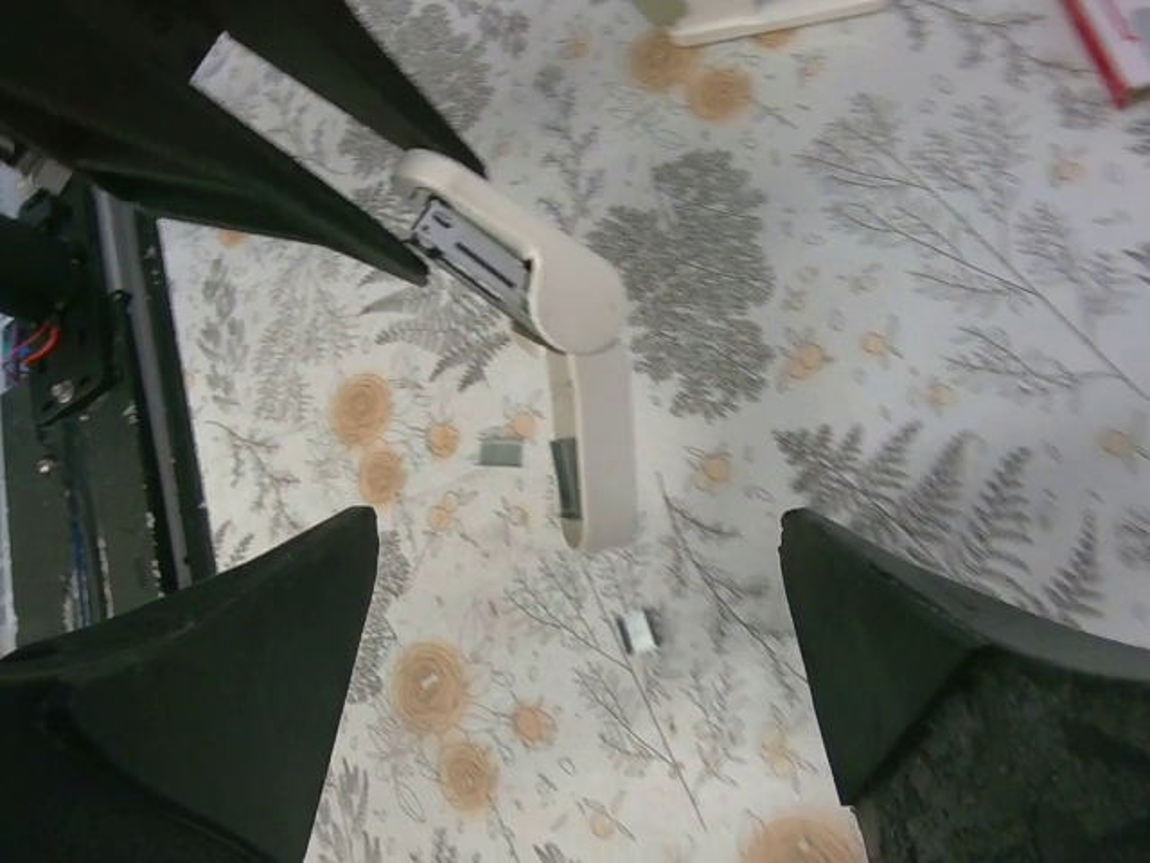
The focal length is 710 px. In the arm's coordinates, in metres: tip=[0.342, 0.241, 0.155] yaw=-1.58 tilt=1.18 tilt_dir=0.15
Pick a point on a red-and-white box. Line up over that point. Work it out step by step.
Red-and-white box: pixel (1116, 40)
Where the gripper would land: (718, 579)
Gap right in the image: about 0.164 m
Gap up in the image: about 0.191 m
Image right, in the arm's axes = (cos(yaw), sin(yaw)) = (cos(-1.58), sin(-1.58)) = (-0.009, -1.000)
Image up, in the arm's axes = (-sin(yaw), cos(yaw)) = (1.000, -0.009)
Move = gap right * image right + gap up * image up = 0.164 * (-0.009, -1.000) + 0.191 * (1.000, -0.009) = (0.190, -0.166) m
New position = tip + move = (0.342, 0.241) + (0.190, -0.166) = (0.532, 0.075) m
Length of the move = sqrt(0.190^2 + (-0.166)^2) = 0.252 m
Lined up already (within 0.02 m)? 0.252 >= 0.02, so no
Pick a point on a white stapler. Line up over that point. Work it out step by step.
White stapler: pixel (561, 295)
Where the gripper would land: (718, 579)
Gap right in the image: about -0.007 m
Gap up in the image: about 0.058 m
Image right, in the arm's axes = (cos(yaw), sin(yaw)) = (cos(-1.58), sin(-1.58)) = (-0.009, -1.000)
Image up, in the arm's axes = (-sin(yaw), cos(yaw)) = (1.000, -0.009)
Move = gap right * image right + gap up * image up = -0.007 * (-0.009, -1.000) + 0.058 * (1.000, -0.009) = (0.058, 0.006) m
New position = tip + move = (0.342, 0.241) + (0.058, 0.006) = (0.400, 0.247) m
Length of the move = sqrt(0.058^2 + 0.006^2) = 0.058 m
Lined up already (within 0.02 m)? 0.058 >= 0.02, so no
